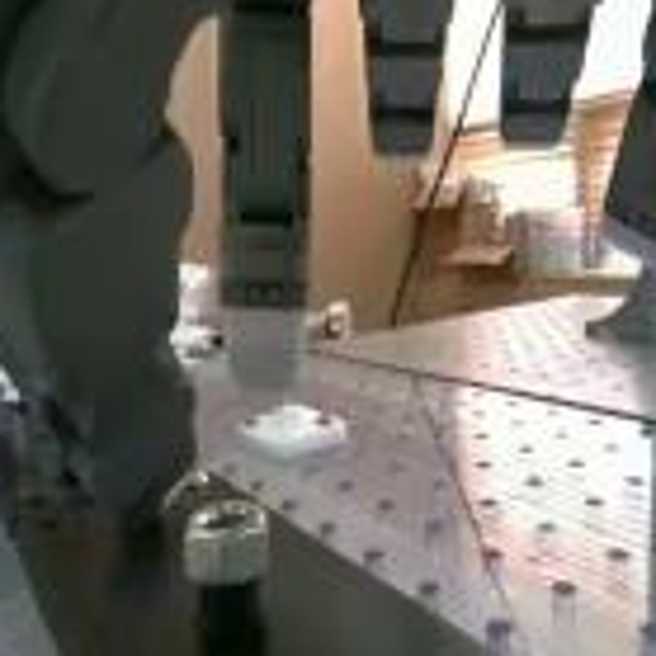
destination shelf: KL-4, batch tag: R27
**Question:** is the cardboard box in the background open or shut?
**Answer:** open

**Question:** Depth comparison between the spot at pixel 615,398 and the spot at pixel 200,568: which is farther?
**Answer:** The spot at pixel 615,398

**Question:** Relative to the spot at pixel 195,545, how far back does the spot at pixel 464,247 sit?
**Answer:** 3097 mm

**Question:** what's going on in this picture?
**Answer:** dark robot fingers hang over a metal work surface, with a shiny nut on a dark post up front and cardboard boxes in the background.

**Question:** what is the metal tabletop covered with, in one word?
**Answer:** holes

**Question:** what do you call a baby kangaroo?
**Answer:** a joey

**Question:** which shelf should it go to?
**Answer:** KL-4

